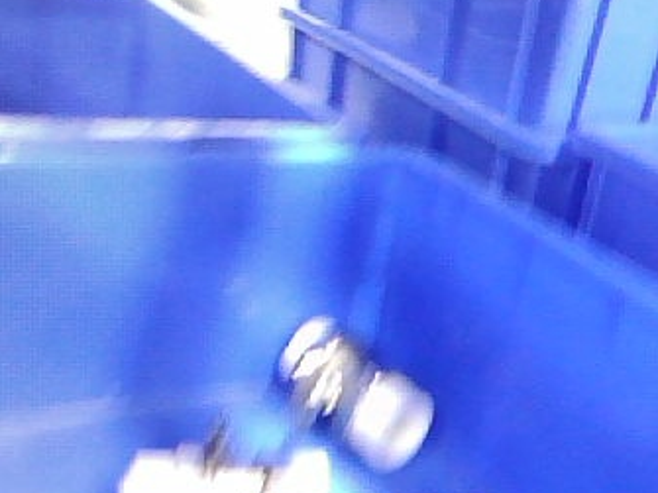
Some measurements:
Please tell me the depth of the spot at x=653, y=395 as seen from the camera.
About 428 mm

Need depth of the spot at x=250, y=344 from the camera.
About 582 mm

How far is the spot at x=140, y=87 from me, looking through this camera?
About 911 mm

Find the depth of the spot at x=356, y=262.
About 605 mm

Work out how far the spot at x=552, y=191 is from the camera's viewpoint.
About 671 mm

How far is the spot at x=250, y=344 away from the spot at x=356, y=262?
About 85 mm

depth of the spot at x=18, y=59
About 900 mm

